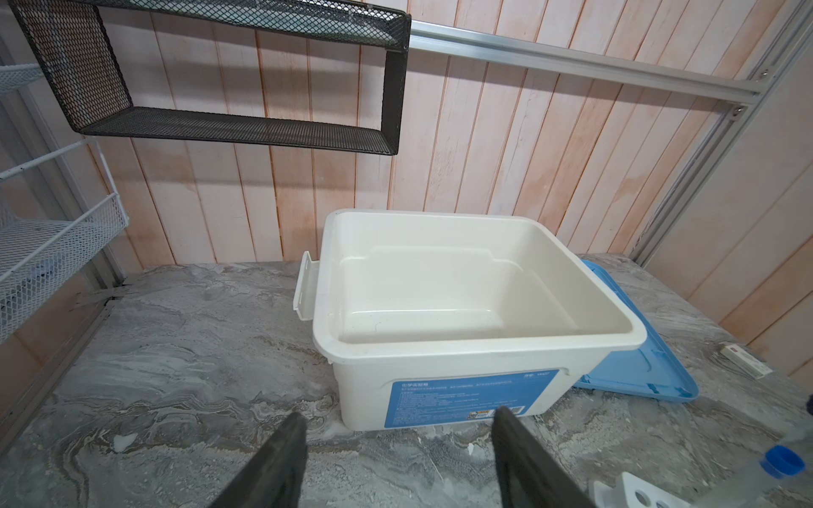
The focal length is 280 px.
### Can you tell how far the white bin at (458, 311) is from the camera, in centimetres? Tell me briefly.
About 50.9 centimeters.

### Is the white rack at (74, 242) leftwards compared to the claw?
Yes.

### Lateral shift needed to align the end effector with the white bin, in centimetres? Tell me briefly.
11.3 centimeters to the right.

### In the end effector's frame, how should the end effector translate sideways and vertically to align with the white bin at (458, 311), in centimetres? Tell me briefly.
Go 11.3 centimeters to the right and 21.5 centimeters down.

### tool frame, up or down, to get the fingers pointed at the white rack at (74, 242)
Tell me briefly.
Move down.

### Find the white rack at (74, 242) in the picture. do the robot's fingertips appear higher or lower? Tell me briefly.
The robot's fingertips are lower in the picture.

